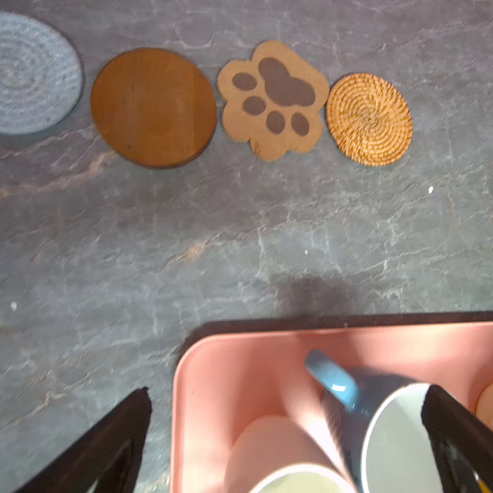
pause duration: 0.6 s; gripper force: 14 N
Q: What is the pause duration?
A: The pause duration is 0.6 s.
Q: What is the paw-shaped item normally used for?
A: It is normally used as a coaster to rest a drink on.
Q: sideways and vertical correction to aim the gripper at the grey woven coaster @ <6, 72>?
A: The move is 0.24 m left and 0.10 m up.
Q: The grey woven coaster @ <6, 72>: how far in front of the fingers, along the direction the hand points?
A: Around 0.22 m forward.
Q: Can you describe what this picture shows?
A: Four coasters are lined up on a grey marbled surface, with a pink tray holding mugs below them and dark gripper fingers at the bottom edge.
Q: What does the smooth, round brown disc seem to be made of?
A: Wood
